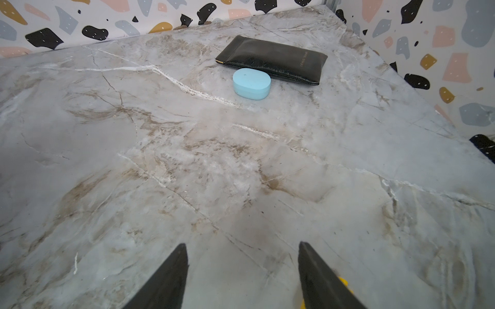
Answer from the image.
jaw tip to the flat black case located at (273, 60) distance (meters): 0.27
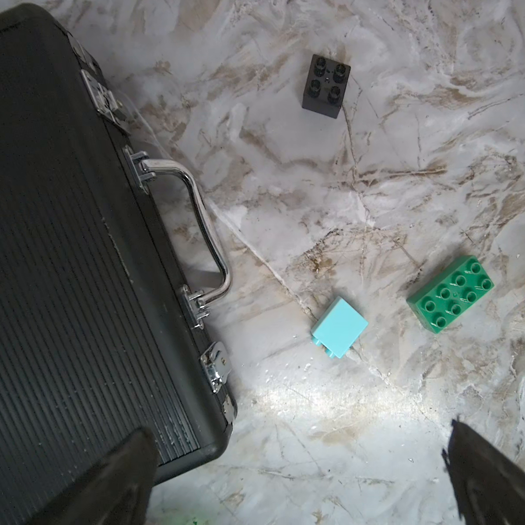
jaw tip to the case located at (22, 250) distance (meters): 0.21
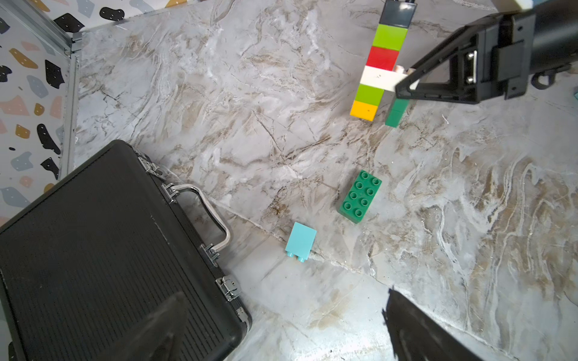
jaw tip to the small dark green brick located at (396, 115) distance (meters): 0.27
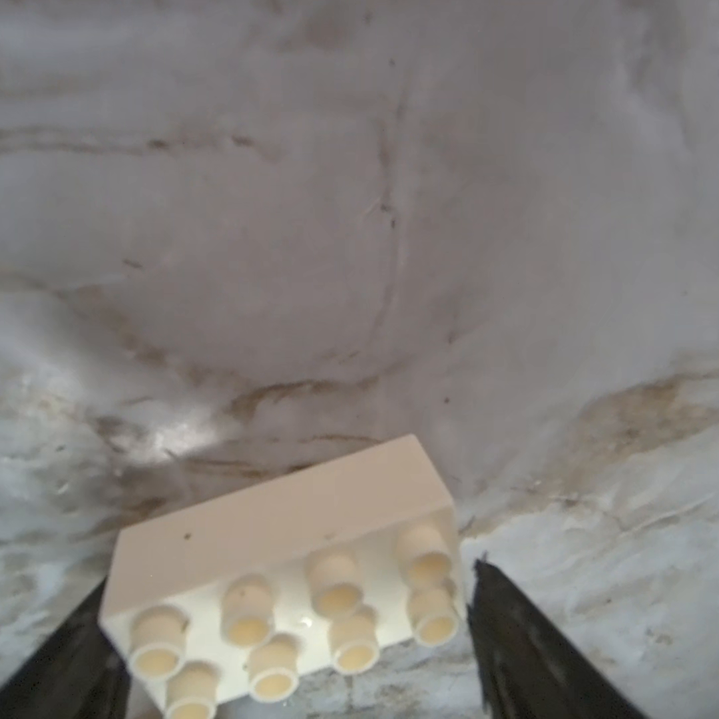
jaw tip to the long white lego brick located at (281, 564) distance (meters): 0.03
